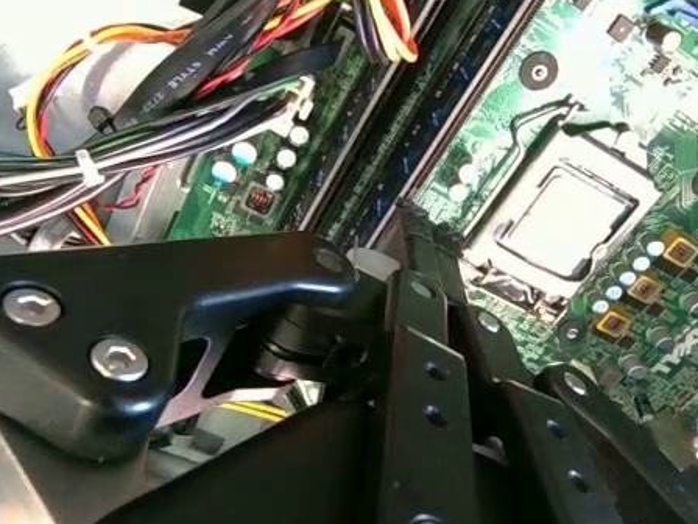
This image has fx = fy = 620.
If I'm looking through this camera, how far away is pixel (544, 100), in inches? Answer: 7.7 in, roughly.
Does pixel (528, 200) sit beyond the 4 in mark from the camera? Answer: Yes
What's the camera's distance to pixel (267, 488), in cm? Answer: It's 6.8 cm away.
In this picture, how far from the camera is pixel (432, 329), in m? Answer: The camera is 0.107 m from pixel (432, 329).
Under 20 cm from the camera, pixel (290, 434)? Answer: Yes
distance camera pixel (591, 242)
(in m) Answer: Around 0.215 m.
